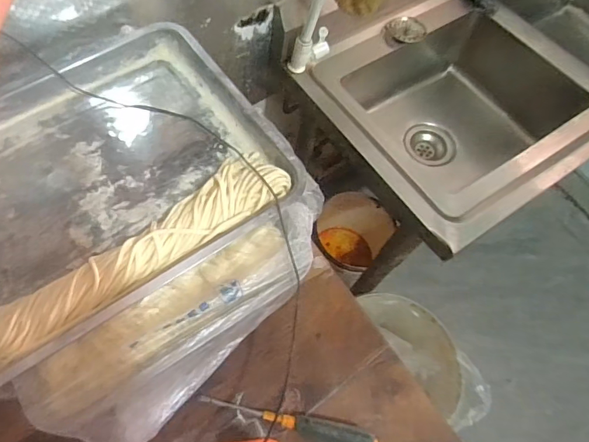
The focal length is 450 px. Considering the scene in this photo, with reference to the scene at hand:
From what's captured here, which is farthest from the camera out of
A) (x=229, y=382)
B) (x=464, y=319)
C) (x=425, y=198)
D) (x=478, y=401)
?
(x=464, y=319)

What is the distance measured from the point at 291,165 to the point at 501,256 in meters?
1.170

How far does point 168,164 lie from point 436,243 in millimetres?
448

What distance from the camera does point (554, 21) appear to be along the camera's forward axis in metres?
1.353

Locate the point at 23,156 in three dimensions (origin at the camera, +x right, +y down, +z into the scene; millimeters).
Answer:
(-348, -81, 525)

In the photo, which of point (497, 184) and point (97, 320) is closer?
point (97, 320)

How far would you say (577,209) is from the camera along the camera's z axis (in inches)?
68.97

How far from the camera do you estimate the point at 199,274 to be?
0.507 metres

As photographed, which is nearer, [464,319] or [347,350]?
[347,350]

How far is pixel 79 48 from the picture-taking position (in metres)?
0.575

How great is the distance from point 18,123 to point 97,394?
0.361 metres

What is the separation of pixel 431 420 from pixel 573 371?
3.599ft

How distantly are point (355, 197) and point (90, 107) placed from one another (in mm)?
973

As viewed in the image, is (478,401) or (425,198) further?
(478,401)

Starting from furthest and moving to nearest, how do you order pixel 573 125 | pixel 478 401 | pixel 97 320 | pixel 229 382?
pixel 478 401 → pixel 573 125 → pixel 229 382 → pixel 97 320

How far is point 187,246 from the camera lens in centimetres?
48.1

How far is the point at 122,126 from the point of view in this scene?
557mm

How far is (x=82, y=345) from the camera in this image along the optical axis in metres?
0.457

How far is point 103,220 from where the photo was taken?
0.498m

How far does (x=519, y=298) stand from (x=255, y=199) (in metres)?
1.238

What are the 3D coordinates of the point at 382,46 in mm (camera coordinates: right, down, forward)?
(178, -362, 924)

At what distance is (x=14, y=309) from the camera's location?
1.409 feet

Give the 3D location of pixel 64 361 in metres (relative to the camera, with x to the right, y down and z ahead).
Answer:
(-0.239, 0.145, 0.447)
